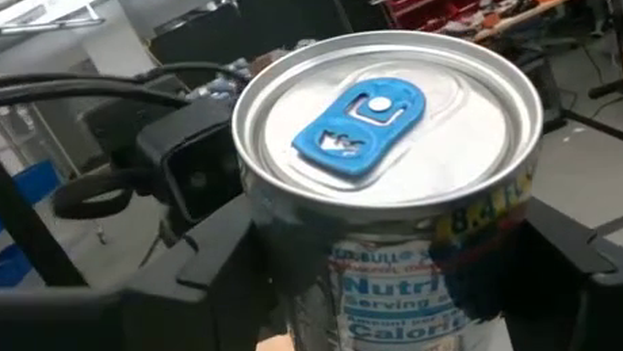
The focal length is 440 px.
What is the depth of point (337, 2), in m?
4.522
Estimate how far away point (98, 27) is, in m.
4.971
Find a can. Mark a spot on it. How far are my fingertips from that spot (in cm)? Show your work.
Where the fingertips would meet: pixel (359, 203), depth ≈ 10.9 cm
Can: pixel (386, 124), depth ≈ 7.7 cm
Ahead = object depth − fingertip depth = 7.7 − 10.9 = -3.2 cm
Right of the fingertips ≈ 0.2 cm
Down from the fingertips ≈ -1.9 cm
Distance = √(ahead² + right² + down²) = √((-3.2)² + 0.2² + (-1.9)²) = 3.7 cm
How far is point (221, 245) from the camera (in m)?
0.071
